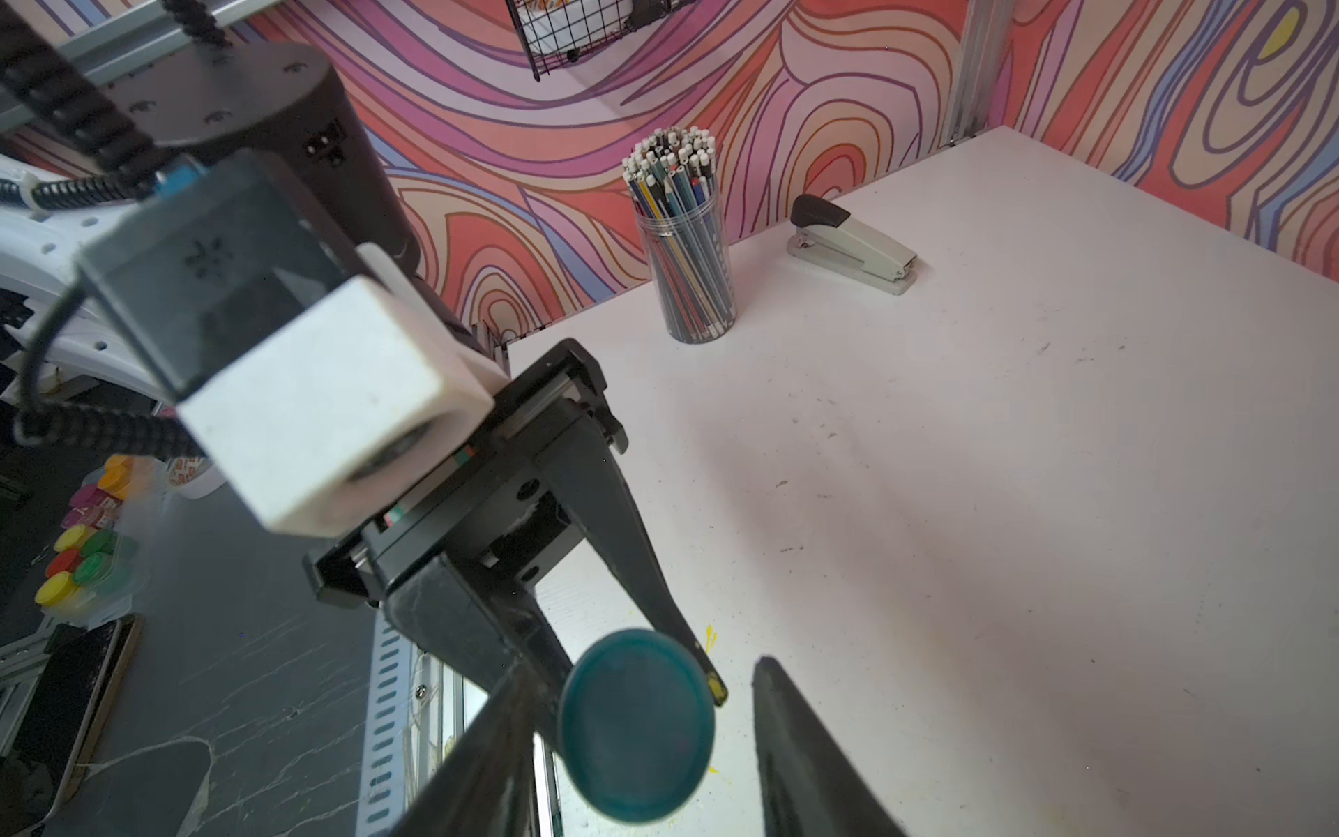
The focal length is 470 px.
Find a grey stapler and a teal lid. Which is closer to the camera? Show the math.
Grey stapler: at (834, 242), depth ≈ 51.7 cm
Teal lid: at (634, 707), depth ≈ 10.1 cm
Comparison: 10.1 < 51.7
Closer to the camera: teal lid
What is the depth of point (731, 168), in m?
0.631
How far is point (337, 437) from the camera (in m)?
0.065
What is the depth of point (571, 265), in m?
0.664
